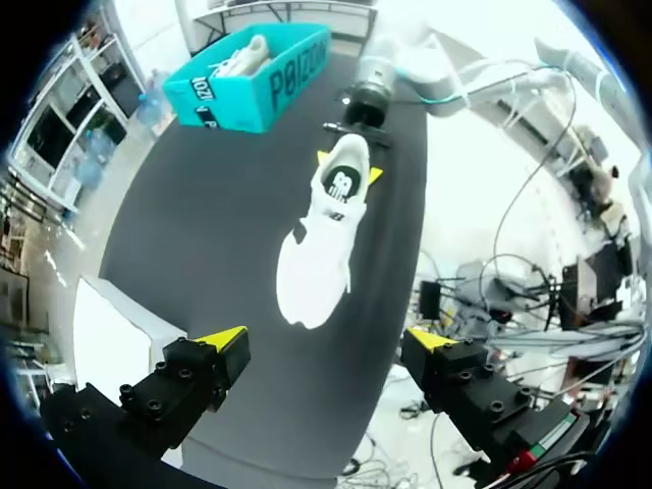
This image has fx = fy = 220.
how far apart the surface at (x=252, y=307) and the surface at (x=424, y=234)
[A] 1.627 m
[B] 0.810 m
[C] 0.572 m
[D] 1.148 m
D
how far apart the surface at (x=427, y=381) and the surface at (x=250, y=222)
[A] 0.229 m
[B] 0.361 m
B
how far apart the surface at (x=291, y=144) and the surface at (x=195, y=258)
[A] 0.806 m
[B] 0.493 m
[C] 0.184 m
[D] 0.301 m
D
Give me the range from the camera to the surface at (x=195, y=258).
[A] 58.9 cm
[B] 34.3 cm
B
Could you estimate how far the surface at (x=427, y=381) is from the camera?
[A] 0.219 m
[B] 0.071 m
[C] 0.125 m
B
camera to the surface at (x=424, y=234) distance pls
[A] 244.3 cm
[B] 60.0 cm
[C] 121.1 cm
C
